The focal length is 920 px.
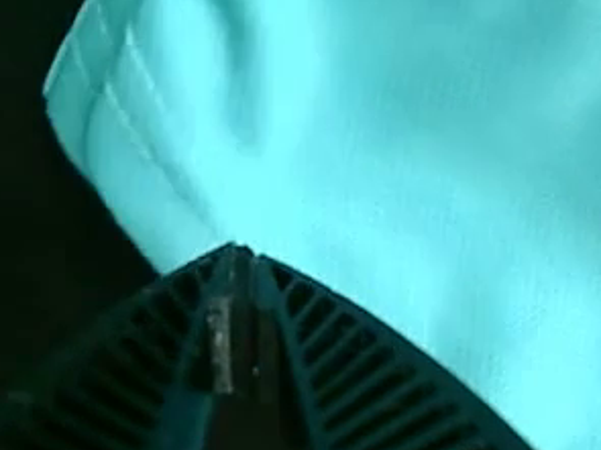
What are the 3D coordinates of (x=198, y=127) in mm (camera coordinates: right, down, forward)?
(-16, -15, 144)

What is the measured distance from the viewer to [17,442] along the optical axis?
0.09 m

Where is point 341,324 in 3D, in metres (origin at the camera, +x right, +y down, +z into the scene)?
(0.005, 0.012, 0.114)

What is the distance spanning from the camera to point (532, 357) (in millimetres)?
163

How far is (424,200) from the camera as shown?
0.15 m

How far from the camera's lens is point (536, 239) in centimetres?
15.8

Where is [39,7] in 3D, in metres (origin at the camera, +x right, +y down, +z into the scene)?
(-0.040, -0.034, 0.140)

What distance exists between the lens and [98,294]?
6.29 inches

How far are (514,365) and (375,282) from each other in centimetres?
2.9

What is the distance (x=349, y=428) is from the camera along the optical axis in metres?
0.10

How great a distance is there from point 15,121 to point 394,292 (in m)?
0.07

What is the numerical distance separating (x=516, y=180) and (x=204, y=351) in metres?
0.07

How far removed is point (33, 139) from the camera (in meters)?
0.15

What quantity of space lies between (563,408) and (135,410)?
0.09m

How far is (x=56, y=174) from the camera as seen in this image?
0.15 meters

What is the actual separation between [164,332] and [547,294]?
75 mm

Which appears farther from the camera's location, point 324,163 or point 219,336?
point 324,163

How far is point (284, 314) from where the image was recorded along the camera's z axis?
11.6 cm

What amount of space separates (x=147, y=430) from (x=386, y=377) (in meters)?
0.03
